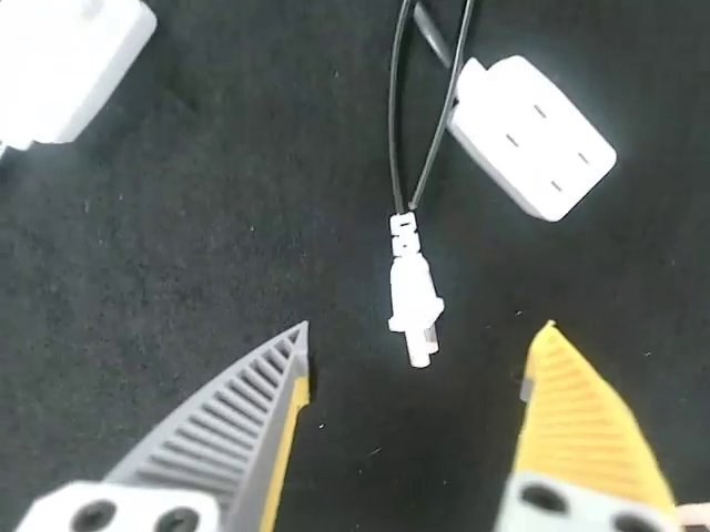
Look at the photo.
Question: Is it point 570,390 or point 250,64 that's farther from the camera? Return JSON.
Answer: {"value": "point 250,64"}

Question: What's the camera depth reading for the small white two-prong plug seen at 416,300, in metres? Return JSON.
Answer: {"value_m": 0.169}

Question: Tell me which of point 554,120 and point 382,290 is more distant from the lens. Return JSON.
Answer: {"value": "point 382,290"}

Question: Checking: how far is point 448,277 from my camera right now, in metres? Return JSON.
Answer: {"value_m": 0.187}

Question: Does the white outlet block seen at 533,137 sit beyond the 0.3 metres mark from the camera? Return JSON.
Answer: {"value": false}

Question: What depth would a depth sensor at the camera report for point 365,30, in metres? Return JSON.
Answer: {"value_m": 0.165}

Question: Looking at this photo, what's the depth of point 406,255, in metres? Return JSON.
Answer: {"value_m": 0.173}

